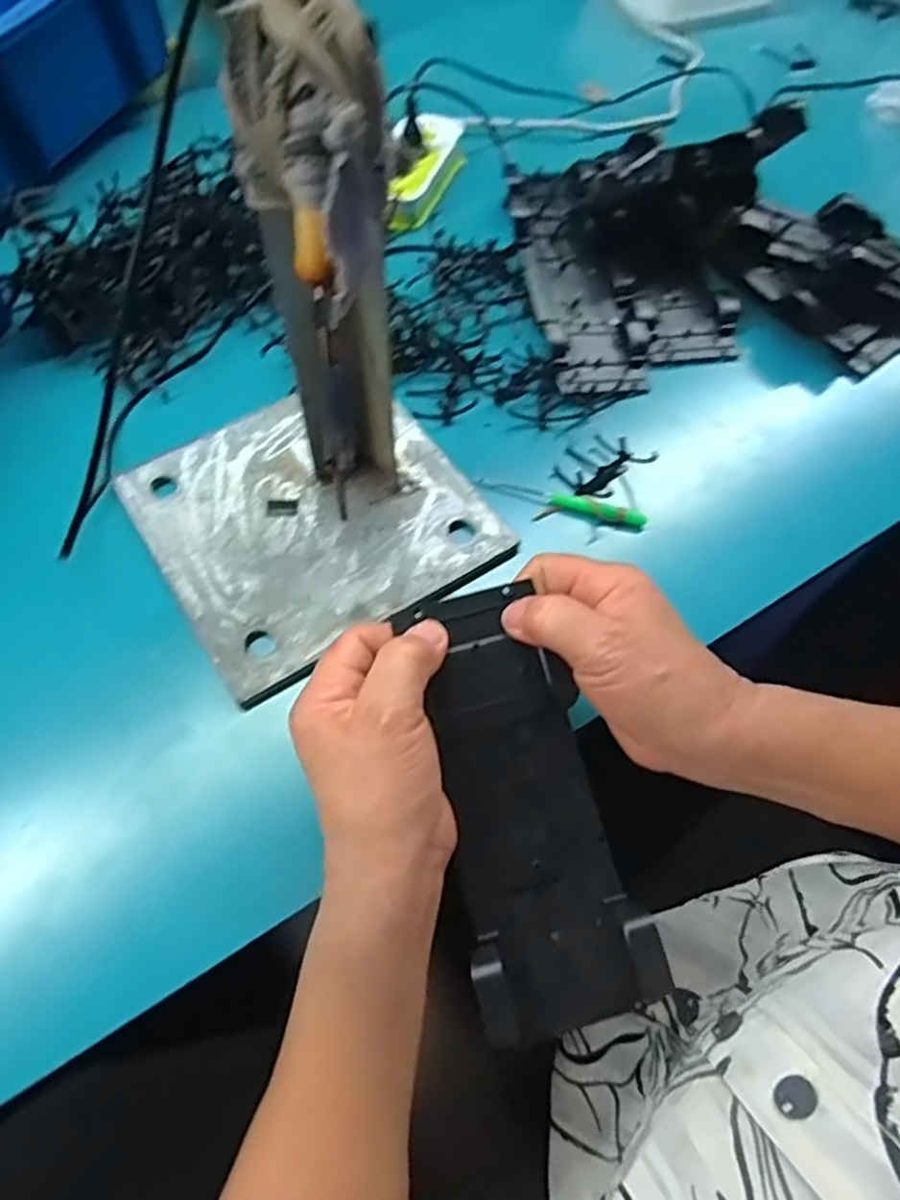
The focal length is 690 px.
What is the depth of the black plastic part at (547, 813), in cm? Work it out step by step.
Opposite edges: (444, 600), (587, 1025)
Real span across the line of sight ≈ 20.1 cm
Span in the image = √((587 - 444)² + (1025 - 600)²) = 448 px
Distance from the camera = focal length × real span / span in the image = 690 × 20.1 / 448 = 31.0 cm
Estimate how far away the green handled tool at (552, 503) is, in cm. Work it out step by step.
Opposite edges: (477, 482), (647, 522)
Real span across the line of sight ≈ 11.6 cm
Span in the image = √((647 - 477)² + (522 - 482)²) = 175 px
Distance from the camera = focal length × real span / span in the image = 690 × 11.6 / 175 = 45.7 cm
